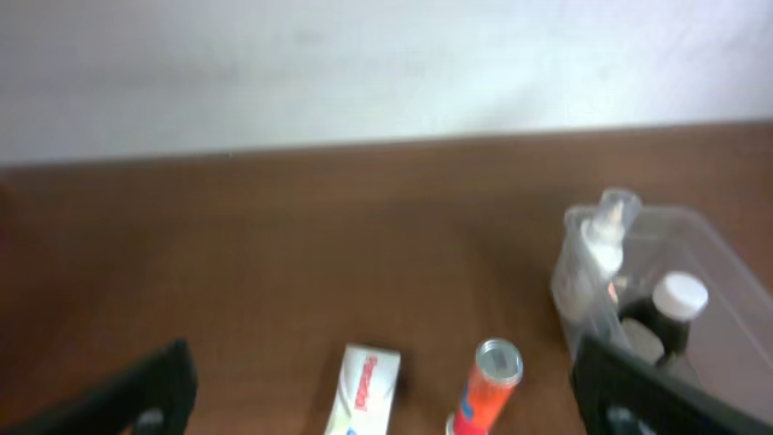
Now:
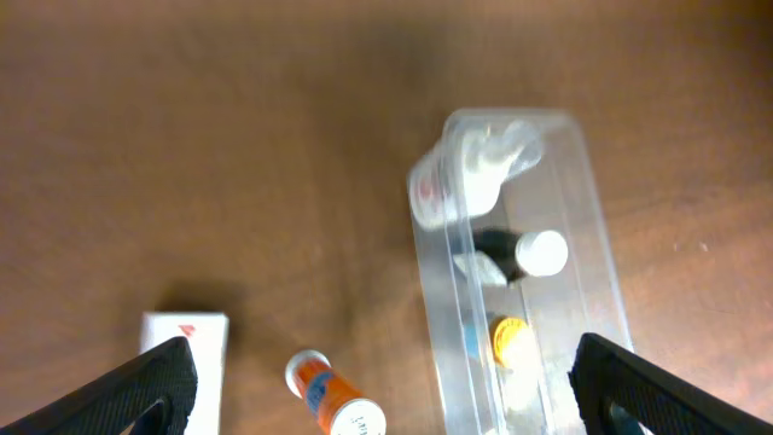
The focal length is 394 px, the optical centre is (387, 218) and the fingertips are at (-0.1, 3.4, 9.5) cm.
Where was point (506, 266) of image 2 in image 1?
[657, 326]
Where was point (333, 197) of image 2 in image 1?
[486, 294]
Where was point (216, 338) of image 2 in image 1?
[392, 370]
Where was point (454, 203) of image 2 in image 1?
[586, 272]
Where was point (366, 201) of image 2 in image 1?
[514, 300]
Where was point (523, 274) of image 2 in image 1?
[679, 332]
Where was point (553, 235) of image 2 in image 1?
[688, 280]
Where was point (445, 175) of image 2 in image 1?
[573, 255]
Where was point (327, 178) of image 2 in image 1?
[480, 281]
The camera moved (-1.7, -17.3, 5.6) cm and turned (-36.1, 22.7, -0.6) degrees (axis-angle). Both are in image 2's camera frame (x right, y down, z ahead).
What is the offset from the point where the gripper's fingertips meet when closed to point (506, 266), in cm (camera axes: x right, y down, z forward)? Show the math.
Same point in image 1: (657, 326)
Lens distortion: small
Without the rotation = (657, 326) rotated by (36.1, -22.7, 0.6) degrees = (470, 70)
Shift in y = 70 - 266 = -196 px
Pixels from centre = 70 - 218 = -148 px
Depth = (focal length * move down - pixels from centre * move ahead) / shift = (394 * (-17.3) - (-148) * 5.6) / (-196) = (-6816.2 - (-828.8)) / (-196) = -5987.4 / (-196) = 30.5 cm
Right of the camera = (x - centre x) * depth / focal length = (506 - 387) * 30.5 / 394 = 9.2 cm
Down from the camera = (y - centre y) * depth / focal length = (266 - 218) * 30.5 / 394 = 3.7 cm
Offset = (right, down, depth) - fingertips = (9.2, 3.7, 30.5) - (-0.1, 3.4, 9.5) = (9.3, 0.3, 21.0) cm
Between the fingers? no
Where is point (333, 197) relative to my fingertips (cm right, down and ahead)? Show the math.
Same point in image 1: (486, 294)
Lens distortion: small
Without the rotation = (486, 294) rotated by (36.1, -22.7, 0.6) degrees = (324, 30)
Shift in y = 30 - 197 = -167 px
Pixels from centre = 30 - 218 = -188 px
Depth = (focal length * move down - pixels from centre * move ahead) / shift = (394 * (-17.3) - (-188) * 5.6) / (-167) = (-6816.2 - (-1052.8)) / (-167) = -5763.4 / (-167) = 34.5 cm
Right of the camera = (x - centre x) * depth / focal length = (333 - 387) * 34.5 / 394 = -4.7 cm
Down from the camera = (y - centre y) * depth / focal length = (197 - 218) * 34.5 / 394 = -1.8 cm
Offset = (right, down, depth) - fingertips = (-4.7, -1.8, 34.5) - (-0.1, 3.4, 9.5) = (-4.6, -5.2, 25.0) cm
Between the fingers? no
